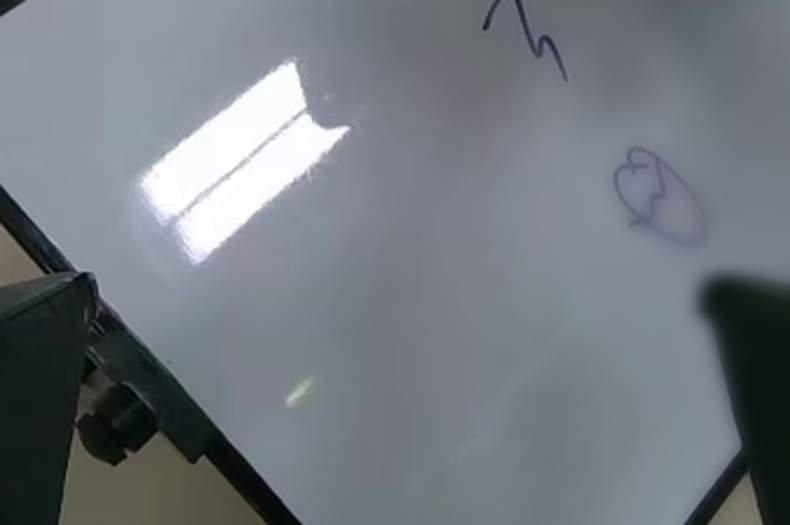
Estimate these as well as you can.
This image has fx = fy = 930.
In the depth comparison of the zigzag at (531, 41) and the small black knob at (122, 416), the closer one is the small black knob.
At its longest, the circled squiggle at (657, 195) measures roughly 2.9 cm.
